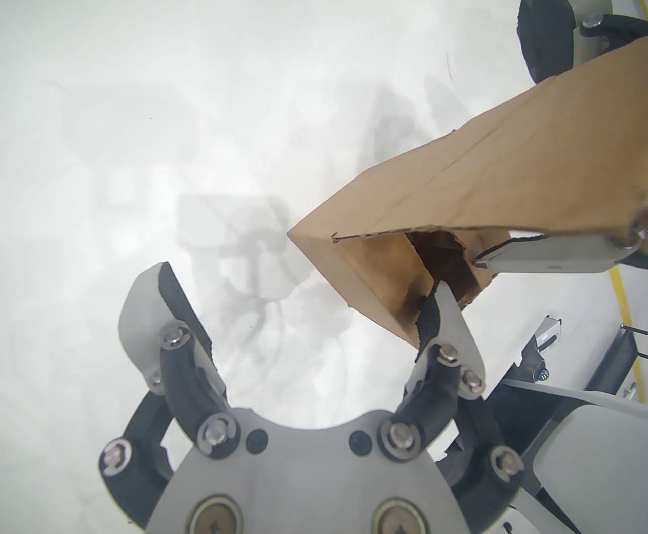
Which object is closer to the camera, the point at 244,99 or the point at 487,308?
the point at 244,99

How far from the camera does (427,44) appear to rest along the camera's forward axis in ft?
0.586

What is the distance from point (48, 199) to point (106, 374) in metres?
0.111

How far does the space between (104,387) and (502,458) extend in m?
0.208

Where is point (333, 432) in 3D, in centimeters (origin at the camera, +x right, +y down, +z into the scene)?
(0.6, 4.0, 5.9)

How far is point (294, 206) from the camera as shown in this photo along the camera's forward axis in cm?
16.8

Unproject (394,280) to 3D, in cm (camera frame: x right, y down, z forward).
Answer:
(4.1, 0.5, 11.7)

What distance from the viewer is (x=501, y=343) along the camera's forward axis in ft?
0.875

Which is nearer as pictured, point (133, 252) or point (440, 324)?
point (440, 324)

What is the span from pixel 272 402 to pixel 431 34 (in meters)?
0.318

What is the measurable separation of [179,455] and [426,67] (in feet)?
1.161

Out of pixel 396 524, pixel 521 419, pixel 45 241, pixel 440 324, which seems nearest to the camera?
pixel 396 524

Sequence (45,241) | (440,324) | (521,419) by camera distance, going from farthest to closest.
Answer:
(521,419)
(45,241)
(440,324)

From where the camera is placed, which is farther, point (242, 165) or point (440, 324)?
point (242, 165)

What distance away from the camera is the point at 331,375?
0.201m

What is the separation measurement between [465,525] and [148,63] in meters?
0.227

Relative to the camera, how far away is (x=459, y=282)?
126 mm

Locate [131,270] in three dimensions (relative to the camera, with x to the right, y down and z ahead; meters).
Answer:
(-0.109, -0.001, 0.144)

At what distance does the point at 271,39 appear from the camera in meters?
0.146

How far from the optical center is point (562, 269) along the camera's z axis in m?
0.091

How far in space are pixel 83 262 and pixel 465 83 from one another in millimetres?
314

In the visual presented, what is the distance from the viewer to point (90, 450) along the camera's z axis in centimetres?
15.2

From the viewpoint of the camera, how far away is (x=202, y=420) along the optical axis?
0.063 meters
